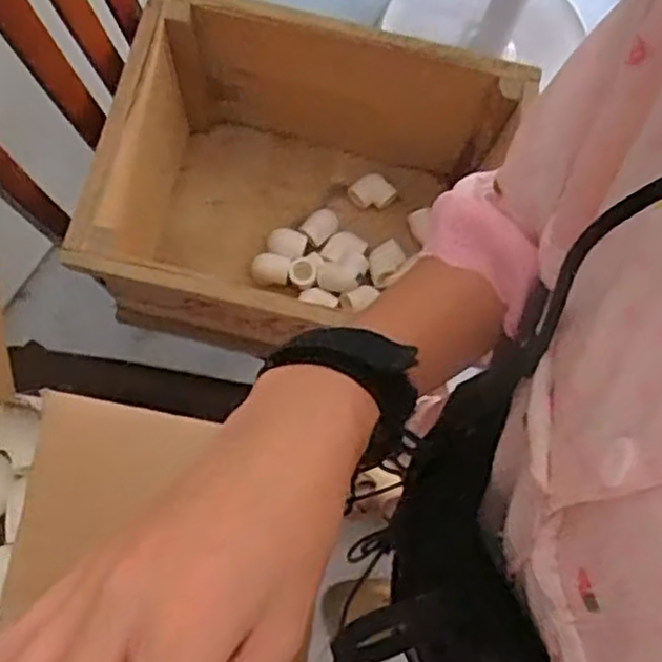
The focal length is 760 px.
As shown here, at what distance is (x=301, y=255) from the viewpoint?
896 mm

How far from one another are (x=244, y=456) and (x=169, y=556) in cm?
4.1

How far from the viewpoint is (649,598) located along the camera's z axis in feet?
0.764

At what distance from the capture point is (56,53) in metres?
0.635

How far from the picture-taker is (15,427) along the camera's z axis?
1.717 feet

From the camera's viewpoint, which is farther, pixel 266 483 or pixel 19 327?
pixel 19 327

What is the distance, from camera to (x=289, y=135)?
3.067 feet

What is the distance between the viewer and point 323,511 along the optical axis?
0.237m

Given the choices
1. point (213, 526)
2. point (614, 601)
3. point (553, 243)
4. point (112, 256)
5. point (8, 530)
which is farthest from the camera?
point (112, 256)

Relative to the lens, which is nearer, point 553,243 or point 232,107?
point 553,243

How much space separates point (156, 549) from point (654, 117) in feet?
0.657

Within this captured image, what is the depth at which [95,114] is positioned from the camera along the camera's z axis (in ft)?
2.346

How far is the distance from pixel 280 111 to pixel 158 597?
77.2 cm

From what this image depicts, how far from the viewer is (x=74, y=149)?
0.995 meters

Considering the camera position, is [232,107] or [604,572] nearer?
[604,572]

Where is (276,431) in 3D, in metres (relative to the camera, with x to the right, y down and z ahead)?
(-0.018, 0.033, 0.252)

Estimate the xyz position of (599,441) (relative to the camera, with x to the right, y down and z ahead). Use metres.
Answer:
(0.088, 0.036, 0.253)

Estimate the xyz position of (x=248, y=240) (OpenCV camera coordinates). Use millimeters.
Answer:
(-102, -113, 926)

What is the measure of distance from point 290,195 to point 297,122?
3.63 inches

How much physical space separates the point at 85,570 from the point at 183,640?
0.146 ft

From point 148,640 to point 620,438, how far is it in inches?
5.93

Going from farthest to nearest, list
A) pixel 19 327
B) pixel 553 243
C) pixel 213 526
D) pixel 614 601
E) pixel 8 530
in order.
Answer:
pixel 19 327
pixel 8 530
pixel 553 243
pixel 614 601
pixel 213 526

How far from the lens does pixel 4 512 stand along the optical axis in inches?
21.93
